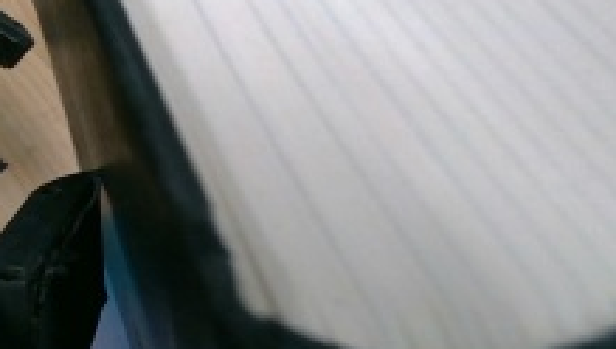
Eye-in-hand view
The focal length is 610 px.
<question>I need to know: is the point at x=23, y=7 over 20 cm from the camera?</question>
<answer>yes</answer>
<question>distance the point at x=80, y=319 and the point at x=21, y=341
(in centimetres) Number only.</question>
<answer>1.7</answer>
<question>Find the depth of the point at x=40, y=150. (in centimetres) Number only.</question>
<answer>31.5</answer>
